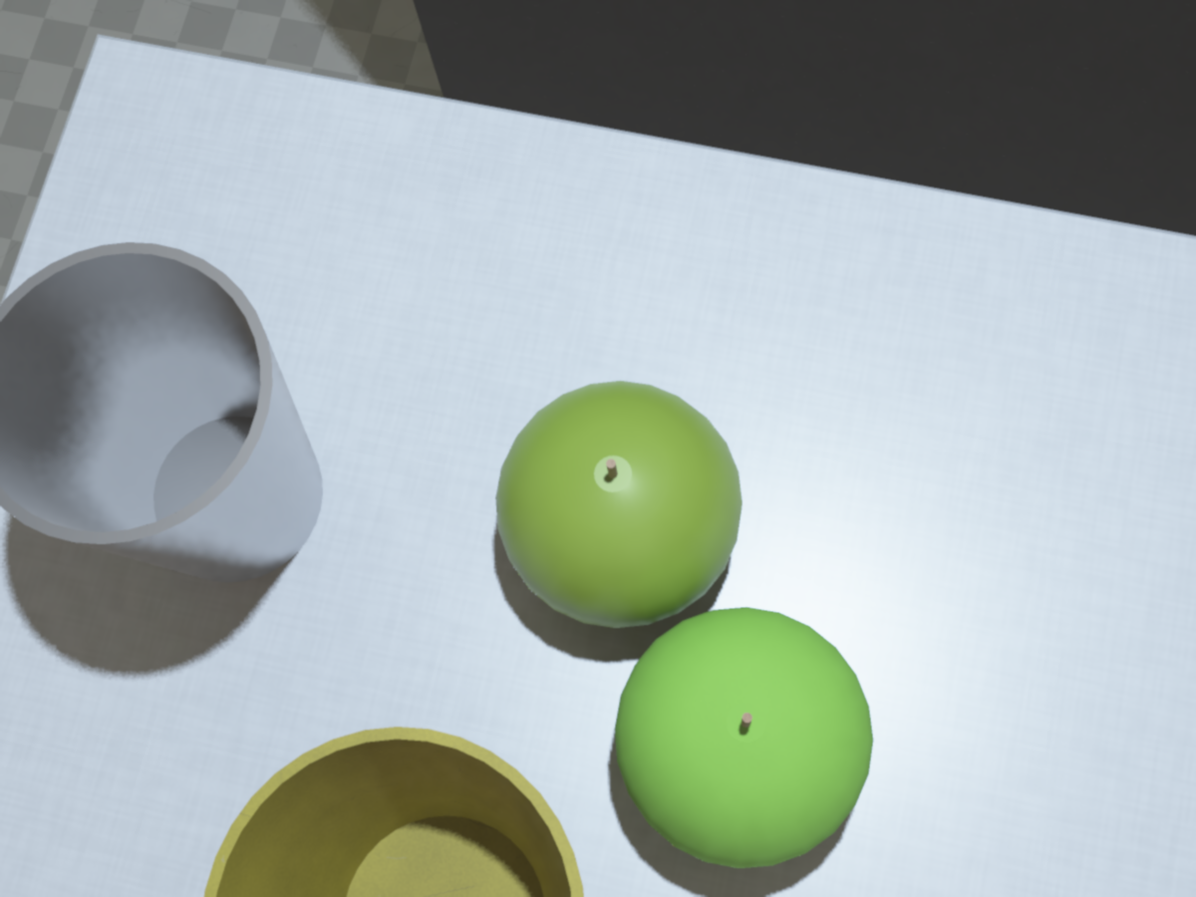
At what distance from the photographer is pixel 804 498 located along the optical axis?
47.6 centimetres

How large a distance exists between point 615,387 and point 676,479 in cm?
3.5

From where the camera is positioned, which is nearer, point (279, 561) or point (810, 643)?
point (810, 643)

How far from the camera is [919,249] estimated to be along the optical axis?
496mm

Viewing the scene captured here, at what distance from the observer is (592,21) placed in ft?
2.939

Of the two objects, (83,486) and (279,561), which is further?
(279,561)

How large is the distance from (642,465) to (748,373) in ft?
0.279

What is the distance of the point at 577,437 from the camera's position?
16.57 inches

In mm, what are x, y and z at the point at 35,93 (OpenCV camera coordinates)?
(-449, -284, 1256)

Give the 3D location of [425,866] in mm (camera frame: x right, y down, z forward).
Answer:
(-49, 119, 449)

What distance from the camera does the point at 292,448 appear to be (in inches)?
16.64

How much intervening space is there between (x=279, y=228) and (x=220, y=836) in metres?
0.192

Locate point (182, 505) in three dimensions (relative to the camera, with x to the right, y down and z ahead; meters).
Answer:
(-0.127, 0.018, 0.483)

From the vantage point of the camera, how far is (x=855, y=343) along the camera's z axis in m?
0.489

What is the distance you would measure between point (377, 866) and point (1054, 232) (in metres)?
0.283

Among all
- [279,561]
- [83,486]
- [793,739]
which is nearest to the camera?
[793,739]

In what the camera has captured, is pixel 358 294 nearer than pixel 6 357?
No

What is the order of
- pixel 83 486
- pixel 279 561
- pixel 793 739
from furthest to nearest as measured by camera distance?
1. pixel 279 561
2. pixel 83 486
3. pixel 793 739

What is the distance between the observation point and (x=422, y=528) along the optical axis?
481 millimetres

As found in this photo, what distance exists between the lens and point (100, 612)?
1.574 feet

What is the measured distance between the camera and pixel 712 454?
1.400ft

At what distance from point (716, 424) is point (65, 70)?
951 millimetres

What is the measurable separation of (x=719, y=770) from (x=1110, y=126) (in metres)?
0.601
